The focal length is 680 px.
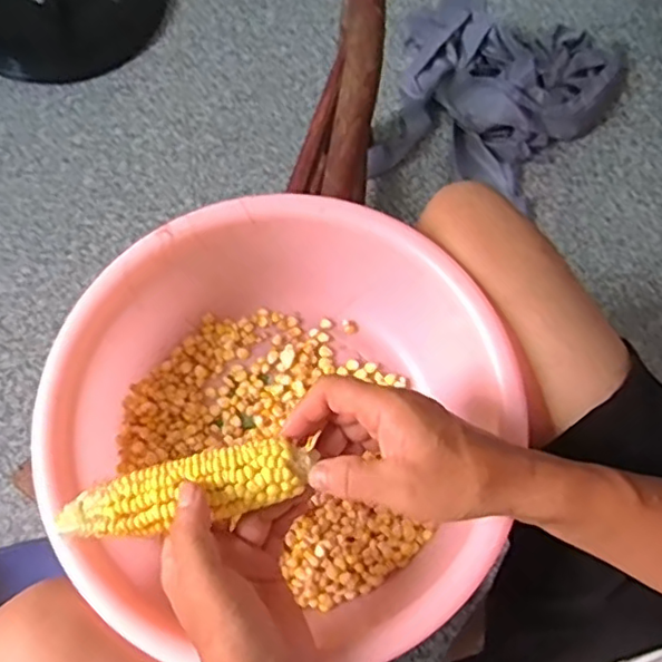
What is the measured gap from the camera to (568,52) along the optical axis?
1.065 metres

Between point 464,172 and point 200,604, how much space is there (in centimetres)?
84.7

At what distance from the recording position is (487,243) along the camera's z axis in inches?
19.19

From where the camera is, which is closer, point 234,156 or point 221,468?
point 221,468

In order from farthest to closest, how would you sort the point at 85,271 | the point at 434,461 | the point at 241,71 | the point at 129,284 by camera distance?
the point at 241,71 → the point at 85,271 → the point at 129,284 → the point at 434,461

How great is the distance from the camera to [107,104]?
1060mm

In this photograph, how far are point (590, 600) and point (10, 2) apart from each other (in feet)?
3.869

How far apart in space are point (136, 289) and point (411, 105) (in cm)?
71.1

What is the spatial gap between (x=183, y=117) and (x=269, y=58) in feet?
0.570

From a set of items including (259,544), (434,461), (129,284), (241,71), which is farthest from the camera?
(241,71)

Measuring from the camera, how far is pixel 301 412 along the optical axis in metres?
0.410

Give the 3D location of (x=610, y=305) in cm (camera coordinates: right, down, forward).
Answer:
(40.4, -3.6, 99.2)

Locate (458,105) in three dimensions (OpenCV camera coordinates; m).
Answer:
(0.195, -0.345, 1.043)

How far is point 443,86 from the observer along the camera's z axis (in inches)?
41.52

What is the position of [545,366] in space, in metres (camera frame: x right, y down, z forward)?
(0.149, 0.024, 0.473)

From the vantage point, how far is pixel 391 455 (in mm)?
386

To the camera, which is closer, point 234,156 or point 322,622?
point 322,622

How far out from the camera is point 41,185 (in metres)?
1.012

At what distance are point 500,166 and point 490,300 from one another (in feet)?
2.023

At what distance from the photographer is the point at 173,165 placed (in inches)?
40.75

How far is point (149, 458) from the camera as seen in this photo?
51.6 centimetres

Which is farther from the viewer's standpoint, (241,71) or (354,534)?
(241,71)

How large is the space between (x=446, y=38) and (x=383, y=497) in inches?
35.74
